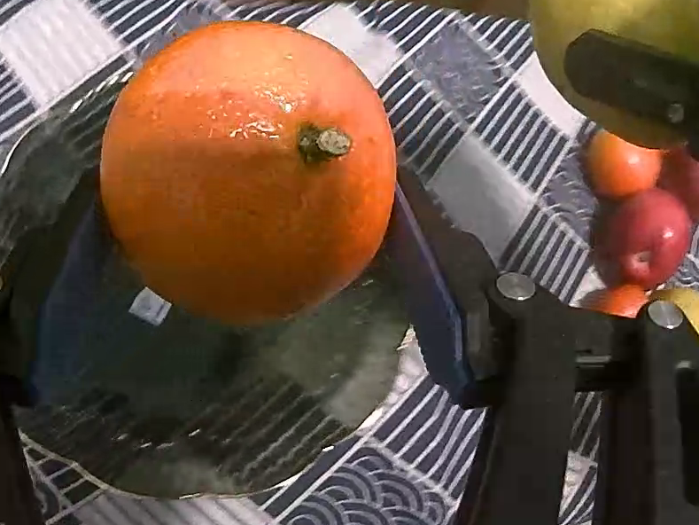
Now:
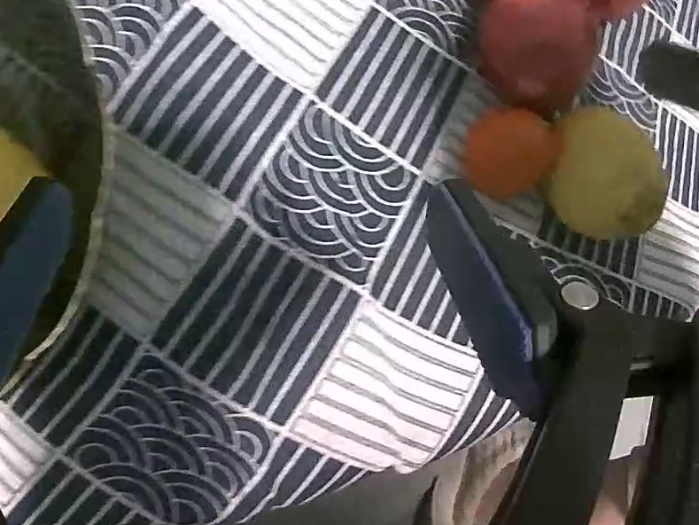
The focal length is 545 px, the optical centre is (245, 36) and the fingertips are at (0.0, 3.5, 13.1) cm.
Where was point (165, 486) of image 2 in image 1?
out of view
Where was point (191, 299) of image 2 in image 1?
[410, 405]
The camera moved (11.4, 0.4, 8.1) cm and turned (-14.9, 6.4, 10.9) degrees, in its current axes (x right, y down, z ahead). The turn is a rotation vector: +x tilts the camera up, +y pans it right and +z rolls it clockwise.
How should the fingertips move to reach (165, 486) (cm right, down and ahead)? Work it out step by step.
Match in image 1: out of view, so can't triangulate
Depth ≈ 17.4 cm
Right of the camera ≈ -3.5 cm
Down from the camera ≈ 19.4 cm
Offset = (right, down, depth) - fingertips = (-3.5, 19.4, 17.4) - (0.0, 3.5, 13.1) = (-3.5, 15.9, 4.3) cm
Would the fingertips close on that exact spot? no
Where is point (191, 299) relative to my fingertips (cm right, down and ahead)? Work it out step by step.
Match in image 1: (410, 405)
Lens distortion: too large to triangulate
Depth ≈ 21.1 cm
Right of the camera ≈ -2.3 cm
Down from the camera ≈ 11.1 cm
Offset = (right, down, depth) - fingertips = (-2.3, 11.1, 21.1) - (0.0, 3.5, 13.1) = (-2.3, 7.6, 8.0) cm
Would the fingertips close on that exact spot? no
